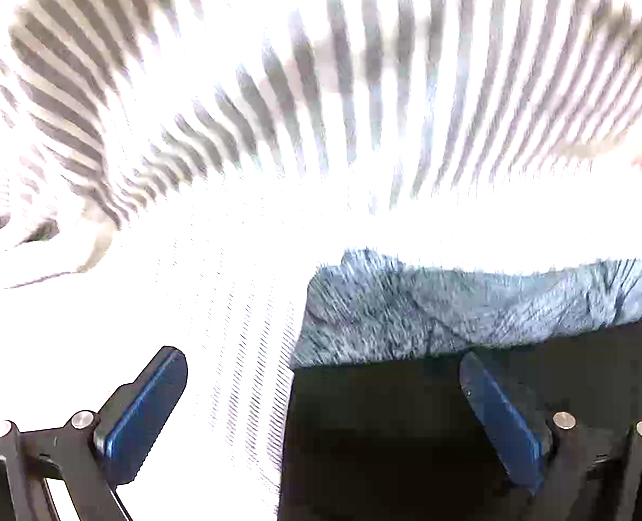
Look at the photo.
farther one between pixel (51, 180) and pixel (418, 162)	pixel (51, 180)
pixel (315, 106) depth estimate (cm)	15
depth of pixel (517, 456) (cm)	6
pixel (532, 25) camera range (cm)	9
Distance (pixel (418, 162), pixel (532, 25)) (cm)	10
